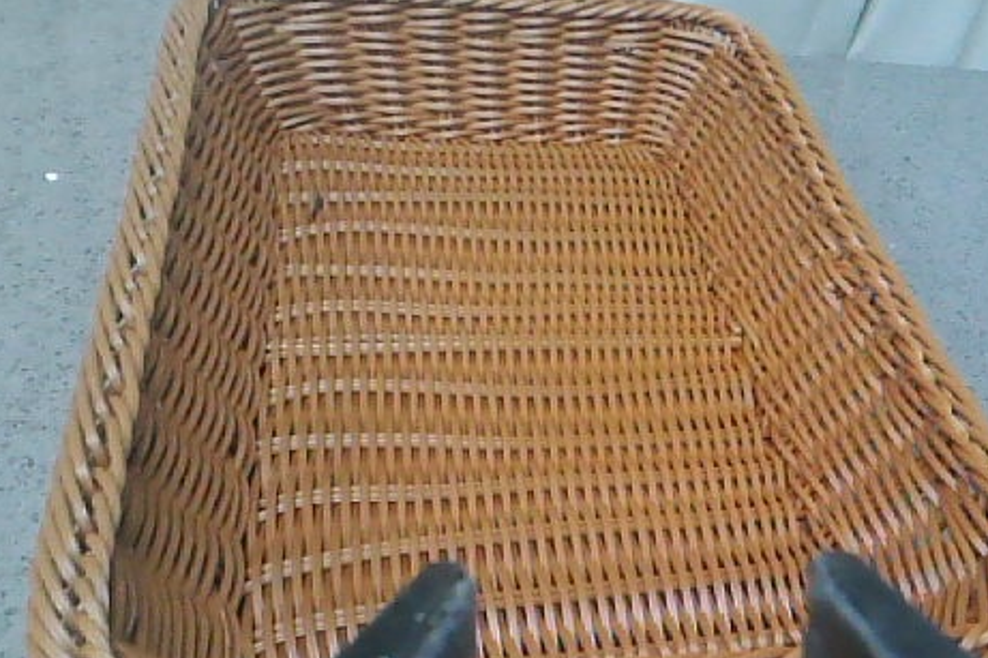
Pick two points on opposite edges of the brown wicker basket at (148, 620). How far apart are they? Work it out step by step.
Actual size: about 24.0 cm
Edge pixels: (82, 372), (925, 322)
Apparent size = sqrt((925 - 82)^2 + (372 - 322)^2) = 844 px
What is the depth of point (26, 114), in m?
0.433
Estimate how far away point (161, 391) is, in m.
0.275
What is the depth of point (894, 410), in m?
0.325
